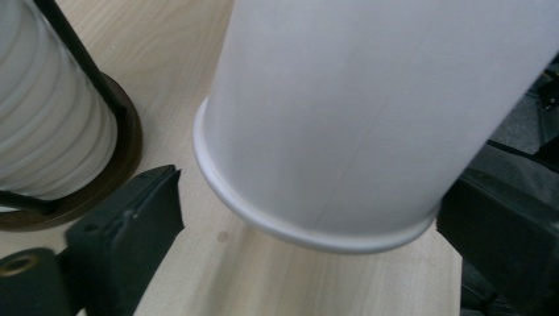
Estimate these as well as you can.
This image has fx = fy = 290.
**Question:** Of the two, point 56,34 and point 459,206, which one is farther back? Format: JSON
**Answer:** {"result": "point 56,34"}

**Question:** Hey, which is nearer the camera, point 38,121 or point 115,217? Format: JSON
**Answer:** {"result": "point 115,217"}

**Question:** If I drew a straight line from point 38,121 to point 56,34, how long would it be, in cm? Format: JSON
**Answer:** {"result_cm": 4}

